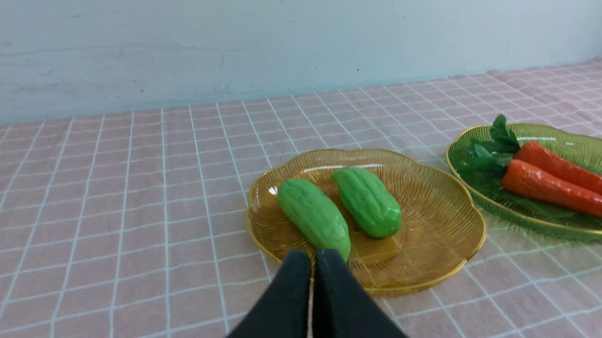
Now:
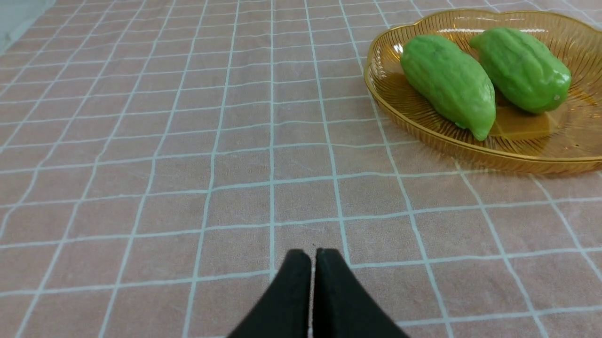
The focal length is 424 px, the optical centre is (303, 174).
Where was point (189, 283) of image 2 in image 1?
out of view
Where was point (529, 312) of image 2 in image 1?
out of view
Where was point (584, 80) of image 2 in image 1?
[417, 202]
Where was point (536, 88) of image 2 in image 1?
[377, 223]
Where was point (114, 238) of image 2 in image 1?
out of view
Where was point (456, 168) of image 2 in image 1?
hidden
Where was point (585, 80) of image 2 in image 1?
[418, 202]
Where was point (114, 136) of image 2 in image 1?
[11, 299]
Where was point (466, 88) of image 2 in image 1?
[325, 228]
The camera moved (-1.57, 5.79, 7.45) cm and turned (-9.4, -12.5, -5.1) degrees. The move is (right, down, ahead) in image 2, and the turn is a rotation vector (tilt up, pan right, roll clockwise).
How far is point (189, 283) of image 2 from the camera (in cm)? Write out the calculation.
In image 1: out of view, so can't triangulate
Estimated depth ~ 25.6 cm
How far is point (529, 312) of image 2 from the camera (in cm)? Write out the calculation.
In image 1: out of view, so can't triangulate
Estimated depth ~ 23.4 cm
